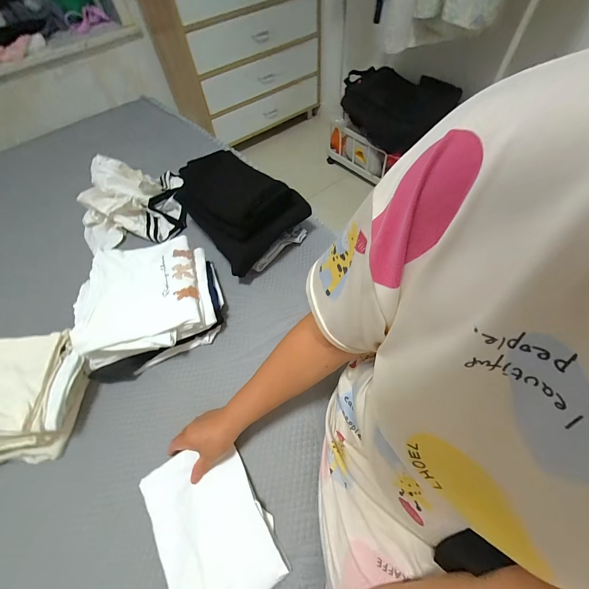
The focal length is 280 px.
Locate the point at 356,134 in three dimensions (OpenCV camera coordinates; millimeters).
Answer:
(303, -779, 1353)

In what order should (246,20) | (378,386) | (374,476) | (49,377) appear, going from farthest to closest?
(246,20), (49,377), (374,476), (378,386)

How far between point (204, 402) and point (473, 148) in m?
0.555

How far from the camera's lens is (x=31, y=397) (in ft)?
1.484

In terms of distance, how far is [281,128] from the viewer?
192.5 cm

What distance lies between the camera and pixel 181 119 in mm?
1053

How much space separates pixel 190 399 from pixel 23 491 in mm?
295

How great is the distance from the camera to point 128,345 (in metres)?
0.503

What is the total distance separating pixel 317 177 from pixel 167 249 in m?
1.343

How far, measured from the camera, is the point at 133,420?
527 millimetres

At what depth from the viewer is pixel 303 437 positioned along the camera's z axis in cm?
49.7

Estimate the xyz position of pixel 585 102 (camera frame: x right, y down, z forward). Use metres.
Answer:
(0.125, -0.083, 0.120)

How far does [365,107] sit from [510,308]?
1438 mm

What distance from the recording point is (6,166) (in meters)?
1.044

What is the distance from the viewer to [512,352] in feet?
0.561

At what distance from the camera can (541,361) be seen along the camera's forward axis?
163 millimetres

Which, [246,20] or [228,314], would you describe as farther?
[246,20]

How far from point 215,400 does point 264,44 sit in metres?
1.711

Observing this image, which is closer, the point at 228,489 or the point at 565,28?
the point at 228,489

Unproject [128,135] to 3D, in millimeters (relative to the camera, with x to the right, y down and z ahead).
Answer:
(-655, -627, 1099)

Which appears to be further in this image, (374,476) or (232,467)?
(232,467)

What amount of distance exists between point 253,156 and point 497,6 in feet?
3.783

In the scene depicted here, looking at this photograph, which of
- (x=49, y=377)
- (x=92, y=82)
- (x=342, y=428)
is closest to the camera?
(x=342, y=428)
